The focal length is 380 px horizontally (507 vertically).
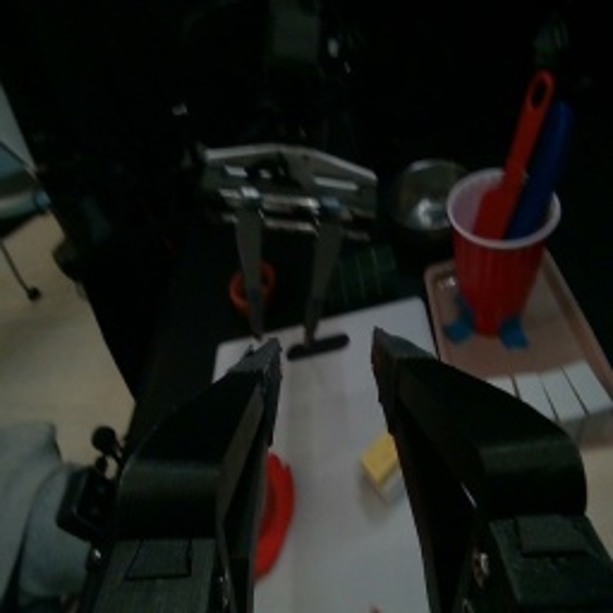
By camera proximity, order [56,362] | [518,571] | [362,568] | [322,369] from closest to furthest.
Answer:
[518,571]
[362,568]
[322,369]
[56,362]

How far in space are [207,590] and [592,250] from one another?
52.2 centimetres

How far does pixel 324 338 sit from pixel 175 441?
1.287 feet

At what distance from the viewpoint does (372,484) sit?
0.35 metres

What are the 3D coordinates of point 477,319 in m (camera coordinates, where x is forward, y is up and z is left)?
(0.389, -0.012, -0.175)

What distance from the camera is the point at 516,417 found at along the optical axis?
0.08 meters

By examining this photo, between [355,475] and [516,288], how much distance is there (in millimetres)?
201

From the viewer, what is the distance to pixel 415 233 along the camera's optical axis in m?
0.46

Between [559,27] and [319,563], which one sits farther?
[559,27]

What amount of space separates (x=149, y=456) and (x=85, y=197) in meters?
0.76

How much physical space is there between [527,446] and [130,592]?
76 millimetres

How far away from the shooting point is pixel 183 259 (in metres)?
0.67

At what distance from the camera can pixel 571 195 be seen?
503 mm

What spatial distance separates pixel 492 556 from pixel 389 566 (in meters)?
0.27

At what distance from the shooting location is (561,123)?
0.30 m

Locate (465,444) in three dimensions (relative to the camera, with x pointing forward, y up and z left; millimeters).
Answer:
(77, -22, -32)

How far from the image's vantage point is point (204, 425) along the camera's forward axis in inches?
3.39

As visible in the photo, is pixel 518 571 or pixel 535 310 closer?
pixel 518 571

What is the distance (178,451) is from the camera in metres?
0.08

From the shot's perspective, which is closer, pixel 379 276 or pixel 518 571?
pixel 518 571

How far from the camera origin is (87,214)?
0.72m

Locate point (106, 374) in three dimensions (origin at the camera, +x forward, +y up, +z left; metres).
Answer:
(1.464, -0.207, 0.793)

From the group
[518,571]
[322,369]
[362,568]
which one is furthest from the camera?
[322,369]
